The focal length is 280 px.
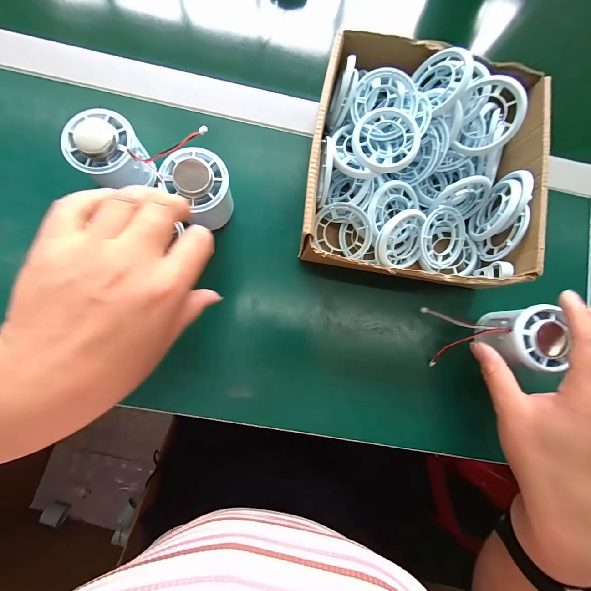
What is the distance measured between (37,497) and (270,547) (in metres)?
1.04

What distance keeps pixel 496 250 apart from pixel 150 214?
28.7 cm

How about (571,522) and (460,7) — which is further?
(460,7)

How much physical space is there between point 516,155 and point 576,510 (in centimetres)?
28.9

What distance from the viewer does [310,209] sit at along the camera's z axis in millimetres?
215

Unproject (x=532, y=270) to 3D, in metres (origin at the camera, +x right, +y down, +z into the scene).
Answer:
(0.192, -0.020, 0.227)

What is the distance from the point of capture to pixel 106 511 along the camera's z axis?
2.746 feet

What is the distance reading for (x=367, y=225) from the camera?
25.6 centimetres

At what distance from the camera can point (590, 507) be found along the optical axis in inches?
7.32

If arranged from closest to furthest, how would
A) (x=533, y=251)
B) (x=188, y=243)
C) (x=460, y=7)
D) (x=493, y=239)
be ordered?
(x=188, y=243), (x=533, y=251), (x=493, y=239), (x=460, y=7)

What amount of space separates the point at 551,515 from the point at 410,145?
11.61 inches

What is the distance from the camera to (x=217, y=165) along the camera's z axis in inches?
9.22

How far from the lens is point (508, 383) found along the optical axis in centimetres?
22.8

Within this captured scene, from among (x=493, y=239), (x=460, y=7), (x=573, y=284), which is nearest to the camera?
(x=493, y=239)

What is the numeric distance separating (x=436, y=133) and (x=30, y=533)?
1.28 m

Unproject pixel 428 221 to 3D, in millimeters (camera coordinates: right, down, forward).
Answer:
(123, -68, 259)

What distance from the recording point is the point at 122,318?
0.466ft

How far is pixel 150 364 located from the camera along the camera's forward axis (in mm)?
173

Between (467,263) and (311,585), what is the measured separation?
293mm

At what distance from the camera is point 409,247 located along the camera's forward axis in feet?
0.92

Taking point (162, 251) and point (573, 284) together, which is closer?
point (162, 251)

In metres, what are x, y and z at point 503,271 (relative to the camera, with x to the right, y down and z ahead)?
(0.180, -0.021, 0.243)

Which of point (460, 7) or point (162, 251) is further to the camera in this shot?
point (460, 7)
